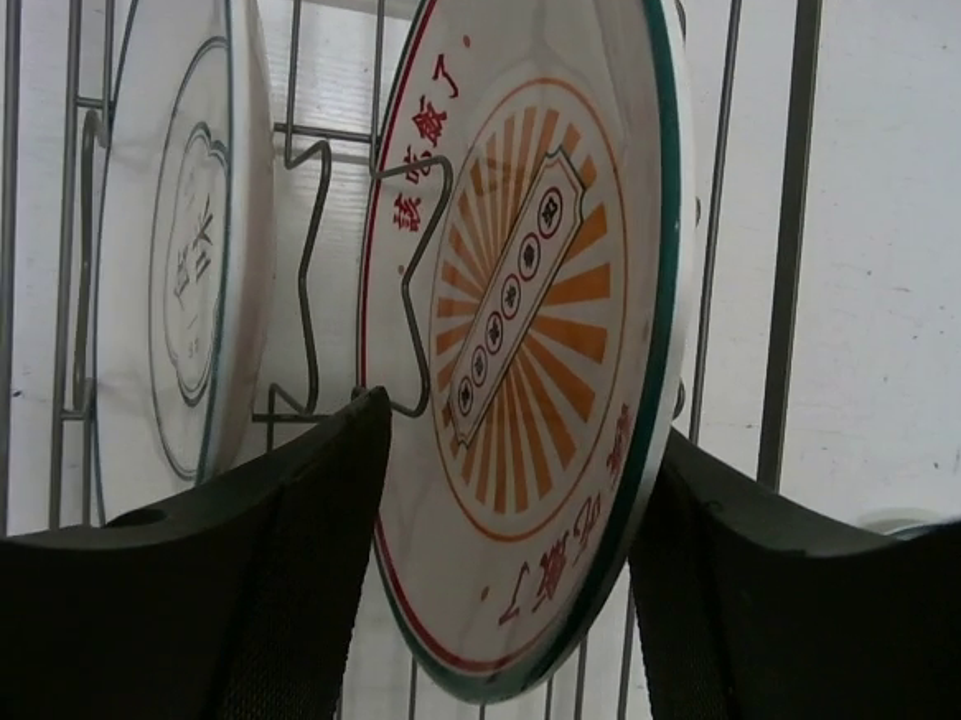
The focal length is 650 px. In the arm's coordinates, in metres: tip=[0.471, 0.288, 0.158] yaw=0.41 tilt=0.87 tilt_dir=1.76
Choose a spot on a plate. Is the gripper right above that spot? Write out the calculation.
Plate: at (185, 279)
Going straight down, the gripper lands at: (496, 403)
Gap right in the picture ≈ -0.080 m
Gap up in the picture ≈ 0.029 m
Picture right, in the arm's axes = (cos(yaw), sin(yaw)) = (cos(0.41), sin(0.41)) = (0.917, 0.399)
Picture up, in the arm's axes = (-sin(yaw), cos(yaw)) = (-0.399, 0.917)
Move = gap right × picture right + gap up × picture up = -0.080 × (0.917, 0.399) + 0.029 × (-0.399, 0.917) = (-0.085, -0.005) m
New position = tip + move = (0.471, 0.288) + (-0.085, -0.005) = (0.386, 0.283) m
Length of the move = √((-0.085)² + (-0.005)²) = 0.085 m
Lined up (within 0.02 m)? 0.085 ≥ 0.02, so no
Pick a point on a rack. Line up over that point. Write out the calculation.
Rack: at (83, 139)
Going straight down, the gripper lands at: (496, 403)
Gap right in the picture ≈ -0.132 m
Gap up in the picture ≈ 0.083 m
Picture right, in the arm's axes = (cos(yaw), sin(yaw)) = (cos(0.41), sin(0.41)) = (0.917, 0.399)
Picture up, in the arm's axes = (-sin(yaw), cos(yaw)) = (-0.399, 0.917)
Move = gap right × picture right + gap up × picture up = -0.132 × (0.917, 0.399) + 0.083 × (-0.399, 0.917) = (-0.154, 0.023) m
New position = tip + move = (0.471, 0.288) + (-0.154, 0.023) = (0.317, 0.311) m
Length of the move = √((-0.154)² + 0.023²) = 0.156 m
Lined up already (within 0.02 m)? 0.156 ≥ 0.02, so no
